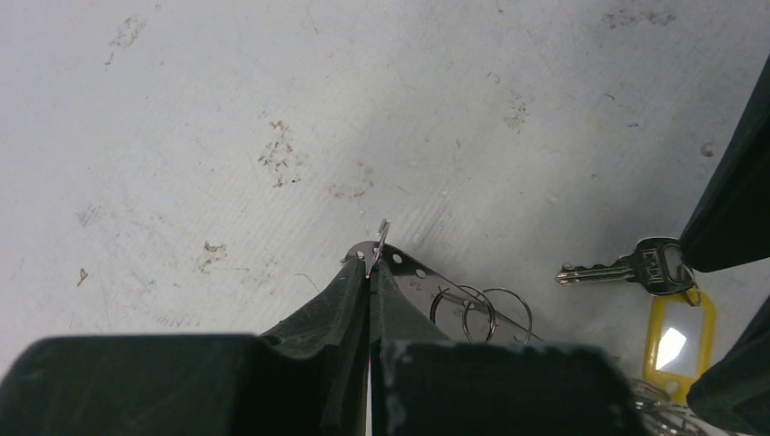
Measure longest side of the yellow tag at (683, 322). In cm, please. Looks like 4.5 cm.
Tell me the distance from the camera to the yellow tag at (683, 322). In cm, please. About 16.5 cm.
